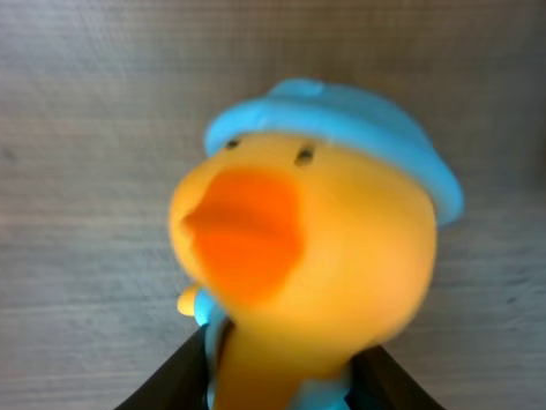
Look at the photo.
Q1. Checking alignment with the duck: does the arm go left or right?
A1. Right for the duck.

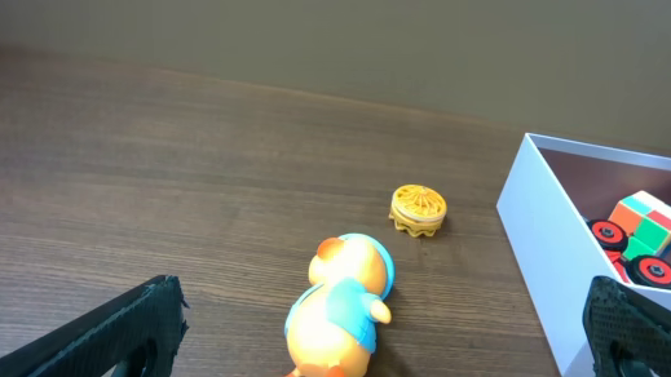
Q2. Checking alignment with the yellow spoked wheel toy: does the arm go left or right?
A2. Right for the yellow spoked wheel toy.

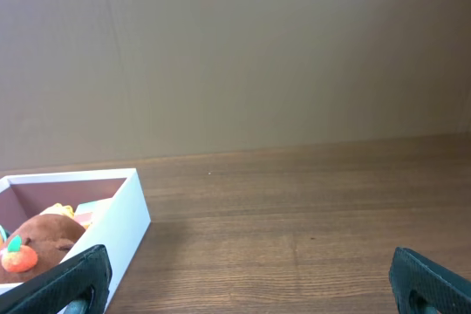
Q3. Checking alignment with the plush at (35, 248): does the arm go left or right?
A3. Left for the plush at (35, 248).

